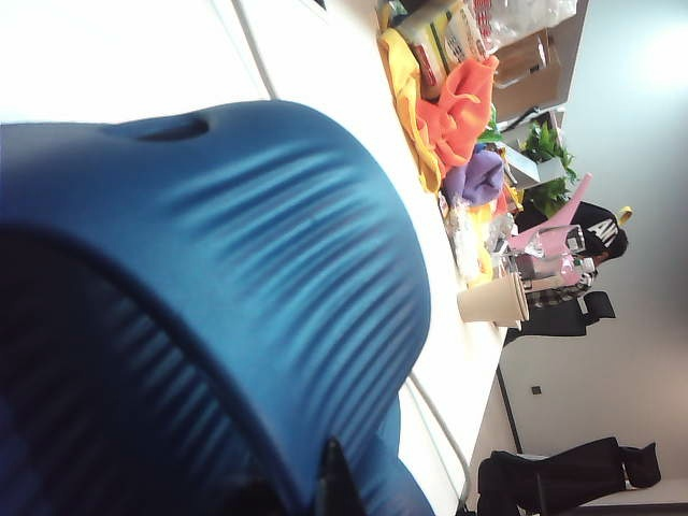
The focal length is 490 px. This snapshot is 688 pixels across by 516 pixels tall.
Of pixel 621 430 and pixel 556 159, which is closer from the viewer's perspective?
pixel 556 159

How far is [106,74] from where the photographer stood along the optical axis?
0.218m

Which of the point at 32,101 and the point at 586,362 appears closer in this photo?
the point at 32,101

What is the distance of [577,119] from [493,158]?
3024mm

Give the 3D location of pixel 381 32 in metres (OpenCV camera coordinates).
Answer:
(0.041, -0.334, 0.723)

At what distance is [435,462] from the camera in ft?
1.692

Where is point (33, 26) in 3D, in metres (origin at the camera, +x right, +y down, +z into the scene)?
(-0.124, -0.091, 0.189)

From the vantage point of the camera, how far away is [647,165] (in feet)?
11.157

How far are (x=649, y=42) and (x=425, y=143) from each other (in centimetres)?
333.9

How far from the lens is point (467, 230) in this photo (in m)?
0.884

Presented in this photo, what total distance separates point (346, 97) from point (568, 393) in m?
4.408

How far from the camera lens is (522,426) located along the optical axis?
180.97 inches

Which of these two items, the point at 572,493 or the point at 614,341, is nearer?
the point at 572,493

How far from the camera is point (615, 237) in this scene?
1.910 m

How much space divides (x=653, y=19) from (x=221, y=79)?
12.562 ft

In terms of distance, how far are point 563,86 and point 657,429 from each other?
10.896ft

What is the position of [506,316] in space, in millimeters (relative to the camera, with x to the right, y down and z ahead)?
(244, 91, 775)

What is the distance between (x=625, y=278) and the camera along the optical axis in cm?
363.5

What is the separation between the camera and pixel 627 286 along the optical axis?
364.3 cm

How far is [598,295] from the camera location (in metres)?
3.355

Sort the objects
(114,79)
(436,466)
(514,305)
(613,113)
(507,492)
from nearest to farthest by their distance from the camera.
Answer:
(114,79) → (436,466) → (514,305) → (507,492) → (613,113)

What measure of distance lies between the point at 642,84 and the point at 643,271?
1.309m

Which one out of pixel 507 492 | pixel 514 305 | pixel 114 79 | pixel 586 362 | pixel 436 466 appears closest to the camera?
pixel 114 79
